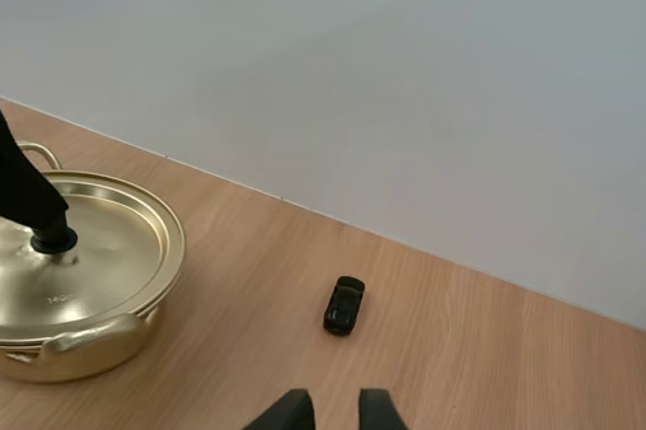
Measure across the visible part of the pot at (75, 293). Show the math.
Actual size: about 16.6 cm
Edges: (20, 379), (106, 175)
Size in the image = sqrt((106 - 20)^2 + (379 - 175)^2) = 221 px
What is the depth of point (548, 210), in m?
0.48
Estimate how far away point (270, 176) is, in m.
0.53
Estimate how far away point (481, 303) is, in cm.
51.1
